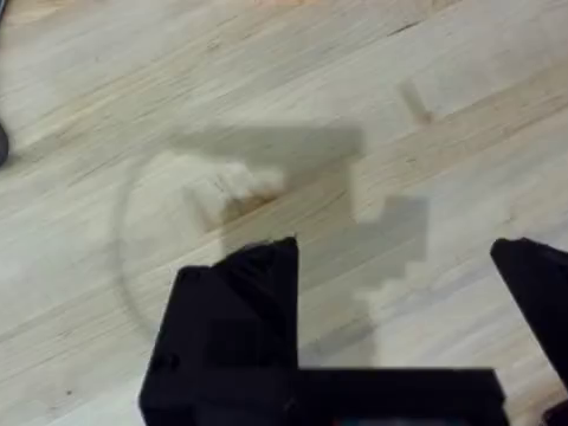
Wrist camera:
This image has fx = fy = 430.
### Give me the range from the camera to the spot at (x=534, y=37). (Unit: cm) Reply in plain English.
The spot at (x=534, y=37) lies at roughly 40.7 cm from the camera.

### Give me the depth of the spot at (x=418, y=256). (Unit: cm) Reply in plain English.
In this image, the depth of the spot at (x=418, y=256) is roughly 41.3 cm.

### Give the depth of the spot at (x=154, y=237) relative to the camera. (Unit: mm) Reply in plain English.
The spot at (x=154, y=237) is at a depth of 396 mm.

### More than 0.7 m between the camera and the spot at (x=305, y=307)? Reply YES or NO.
NO

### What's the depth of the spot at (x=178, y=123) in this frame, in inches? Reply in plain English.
The z-distance from the camera to the spot at (x=178, y=123) is 15.4 in.

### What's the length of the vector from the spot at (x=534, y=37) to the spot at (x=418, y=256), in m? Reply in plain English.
Measured in 3D, the distance from the spot at (x=534, y=37) to the spot at (x=418, y=256) is 0.237 m.

